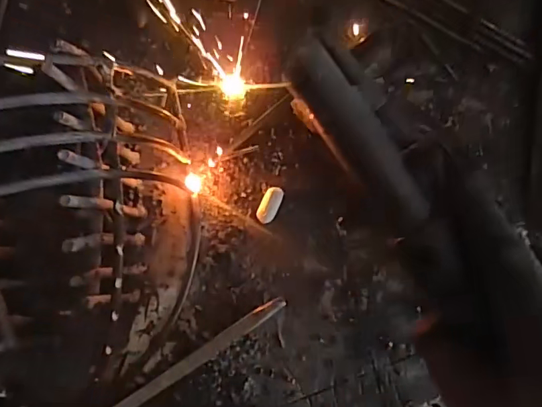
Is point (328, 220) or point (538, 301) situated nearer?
point (538, 301)

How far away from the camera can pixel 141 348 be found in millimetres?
317

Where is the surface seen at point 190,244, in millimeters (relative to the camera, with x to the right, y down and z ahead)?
(-53, 27, 323)

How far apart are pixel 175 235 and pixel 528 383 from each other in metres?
0.217

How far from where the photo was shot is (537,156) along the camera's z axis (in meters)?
0.324

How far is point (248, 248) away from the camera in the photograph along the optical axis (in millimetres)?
326

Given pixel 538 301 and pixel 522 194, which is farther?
pixel 522 194

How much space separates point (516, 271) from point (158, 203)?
0.704ft

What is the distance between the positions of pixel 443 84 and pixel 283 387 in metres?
0.228

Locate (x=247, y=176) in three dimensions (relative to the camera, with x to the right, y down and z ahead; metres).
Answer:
(-0.016, -0.018, 0.331)

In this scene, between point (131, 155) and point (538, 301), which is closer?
point (538, 301)

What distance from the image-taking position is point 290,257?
325mm

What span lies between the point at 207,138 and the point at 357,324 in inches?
6.19

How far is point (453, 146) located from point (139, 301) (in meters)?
0.234

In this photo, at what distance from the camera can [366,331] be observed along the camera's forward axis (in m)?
0.320

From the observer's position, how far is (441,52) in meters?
0.338

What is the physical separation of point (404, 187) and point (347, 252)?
0.107 metres

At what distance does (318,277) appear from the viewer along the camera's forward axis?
0.324 meters

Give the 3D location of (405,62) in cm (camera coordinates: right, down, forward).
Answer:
(9.2, -9.6, 33.7)

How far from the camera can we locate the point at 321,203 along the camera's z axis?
0.329m

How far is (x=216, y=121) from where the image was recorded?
33.4 cm
